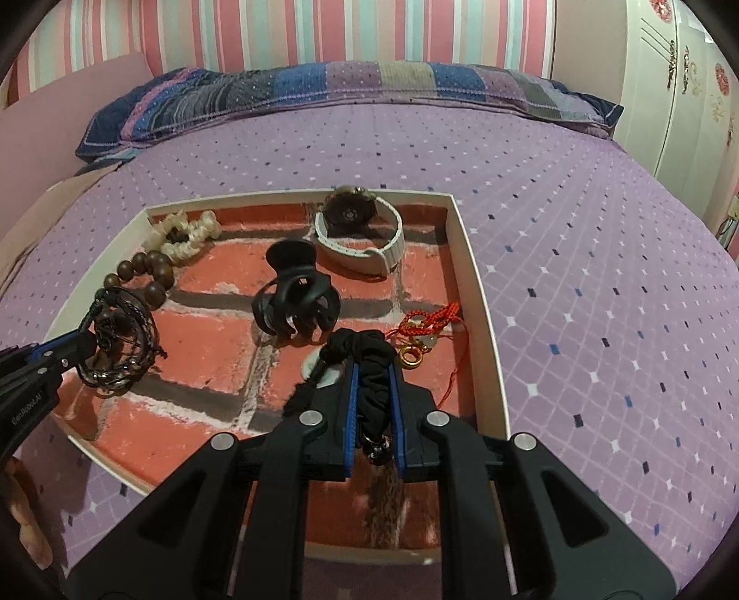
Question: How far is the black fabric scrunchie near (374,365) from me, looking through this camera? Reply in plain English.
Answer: Looks like 11.0 centimetres.

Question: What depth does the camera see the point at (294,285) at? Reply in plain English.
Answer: The point at (294,285) sits about 15.3 centimetres away.

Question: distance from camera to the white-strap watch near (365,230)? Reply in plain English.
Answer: 24.0 centimetres.

